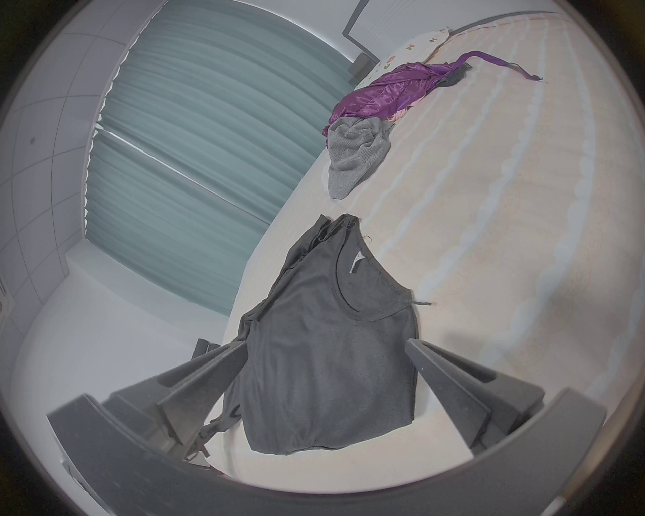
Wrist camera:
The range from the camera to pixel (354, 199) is 1.1 ft.
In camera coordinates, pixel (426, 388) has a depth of 0.3 ft.
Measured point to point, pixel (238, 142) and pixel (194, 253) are 4.3 ft apart.
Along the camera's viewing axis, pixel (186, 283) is 6.3 ft out.
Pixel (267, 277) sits 2.0 ft from the camera.
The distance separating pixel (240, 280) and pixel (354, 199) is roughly 6.7 ft.
